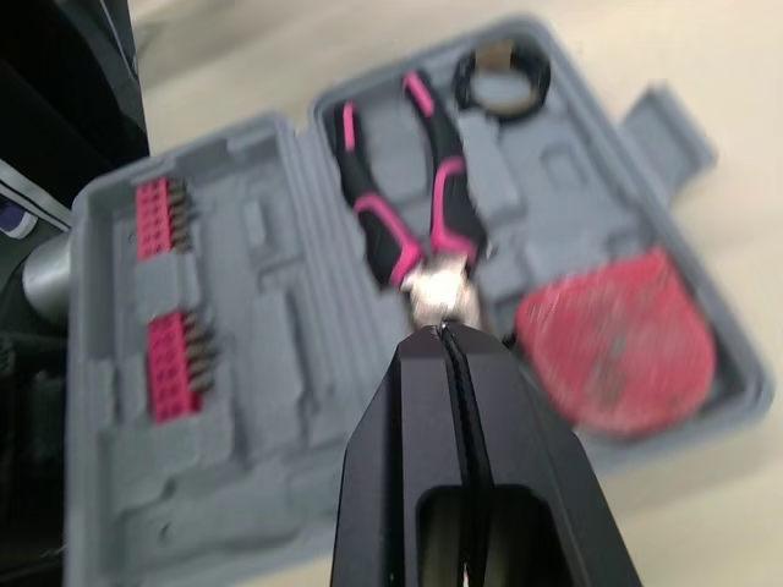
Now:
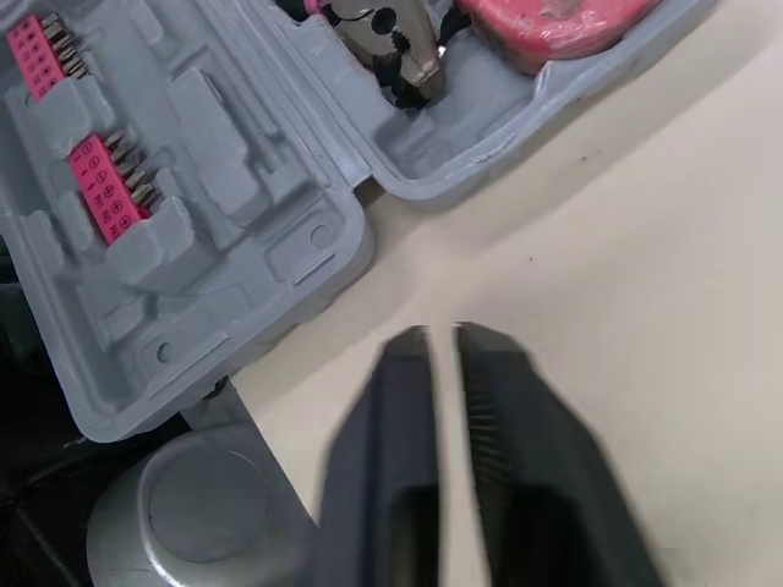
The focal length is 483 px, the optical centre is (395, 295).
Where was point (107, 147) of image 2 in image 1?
[184, 326]
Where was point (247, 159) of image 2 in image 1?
[298, 399]
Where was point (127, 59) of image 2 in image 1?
[227, 243]
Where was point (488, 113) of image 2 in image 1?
hidden
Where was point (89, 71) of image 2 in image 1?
[192, 244]
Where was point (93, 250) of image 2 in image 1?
[140, 419]
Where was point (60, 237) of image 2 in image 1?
[115, 392]
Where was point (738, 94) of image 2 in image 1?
[736, 509]
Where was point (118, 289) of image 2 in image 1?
[148, 462]
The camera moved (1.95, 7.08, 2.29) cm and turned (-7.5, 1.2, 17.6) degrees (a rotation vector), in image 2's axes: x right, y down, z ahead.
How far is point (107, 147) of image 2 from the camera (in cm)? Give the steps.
Match in image 1: (184, 326)
Lens distortion: small
Corrected for the turn = (184, 326) rotated by (7.5, -1.2, -17.6) degrees = (184, 328)
Parallax in y = 328 - 147 = 181 px
Pixels from centre = 328 - 295 = 33 px
Depth = (focal length · move down - pixels from centre · move ahead) / parallax = (483 · 7.08 - 33 · 2.29) / 181 = (3419.64 - 75.57) / 181 = 3344.07 / 181 = 18.5 cm
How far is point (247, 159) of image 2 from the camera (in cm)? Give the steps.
Match in image 1: (298, 399)
Lens distortion: small
Corrected for the turn = (298, 399) rotated by (7.5, -1.2, -17.6) degrees = (316, 361)
Parallax in y = 361 - 159 = 202 px
Pixels from centre = 361 - 295 = 66 px
Depth = (focal length · move down - pixels from centre · move ahead) / parallax = (483 · 7.08 - 66 · 2.29) / 202 = (3419.64 - 151.14) / 202 = 3268.5 / 202 = 16.2 cm
